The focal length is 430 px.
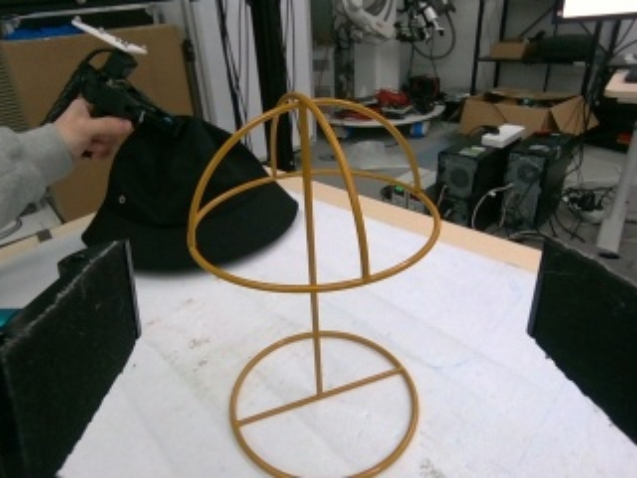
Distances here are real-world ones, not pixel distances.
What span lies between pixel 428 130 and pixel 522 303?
294.9 centimetres

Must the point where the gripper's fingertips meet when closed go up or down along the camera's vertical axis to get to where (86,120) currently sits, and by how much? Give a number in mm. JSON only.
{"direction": "up", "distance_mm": 158}

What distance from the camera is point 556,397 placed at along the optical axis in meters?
0.369

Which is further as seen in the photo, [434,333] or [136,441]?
[434,333]

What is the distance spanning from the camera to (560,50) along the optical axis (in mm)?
2852

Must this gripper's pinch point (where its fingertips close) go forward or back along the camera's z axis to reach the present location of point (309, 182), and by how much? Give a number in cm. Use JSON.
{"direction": "forward", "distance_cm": 15.9}

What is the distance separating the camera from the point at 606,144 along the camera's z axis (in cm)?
259.4

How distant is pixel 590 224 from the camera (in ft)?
6.080

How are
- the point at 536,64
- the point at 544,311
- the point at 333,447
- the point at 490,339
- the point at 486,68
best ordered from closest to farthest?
1. the point at 544,311
2. the point at 333,447
3. the point at 490,339
4. the point at 536,64
5. the point at 486,68

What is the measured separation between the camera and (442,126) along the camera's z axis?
3.315 metres

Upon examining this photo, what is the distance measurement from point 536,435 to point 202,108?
2.172 m

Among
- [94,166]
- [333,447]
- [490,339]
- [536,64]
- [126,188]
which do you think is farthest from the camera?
[536,64]

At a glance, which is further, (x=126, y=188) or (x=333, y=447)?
(x=126, y=188)

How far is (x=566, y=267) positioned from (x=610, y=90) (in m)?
1.455

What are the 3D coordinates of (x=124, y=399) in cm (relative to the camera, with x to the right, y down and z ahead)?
(-17.7, 14.6, 38.1)

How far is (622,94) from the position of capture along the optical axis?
1.234 metres

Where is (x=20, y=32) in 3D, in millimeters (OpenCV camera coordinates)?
(-1262, -876, 1730)

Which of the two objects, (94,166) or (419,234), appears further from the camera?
(94,166)

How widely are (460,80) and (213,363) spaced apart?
3.583 meters

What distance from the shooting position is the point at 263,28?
1.386m

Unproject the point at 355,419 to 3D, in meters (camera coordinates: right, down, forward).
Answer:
(0.029, 0.147, 0.357)

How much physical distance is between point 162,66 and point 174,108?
203 mm

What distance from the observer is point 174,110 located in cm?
212.8

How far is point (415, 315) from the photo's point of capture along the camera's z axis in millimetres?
464

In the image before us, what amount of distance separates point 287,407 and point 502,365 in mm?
196

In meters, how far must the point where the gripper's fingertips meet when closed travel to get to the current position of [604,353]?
0.061

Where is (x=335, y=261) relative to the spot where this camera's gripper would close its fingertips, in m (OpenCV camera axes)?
(0.020, 0.023, 0.451)
